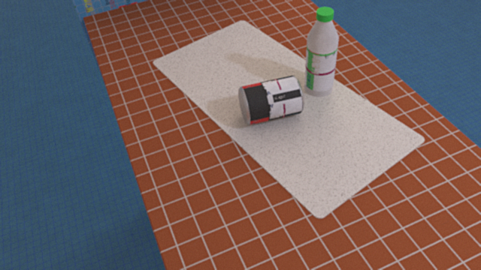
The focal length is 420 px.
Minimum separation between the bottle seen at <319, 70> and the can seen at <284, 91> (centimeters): 3
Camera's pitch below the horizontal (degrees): 46
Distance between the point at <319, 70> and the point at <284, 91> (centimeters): 9
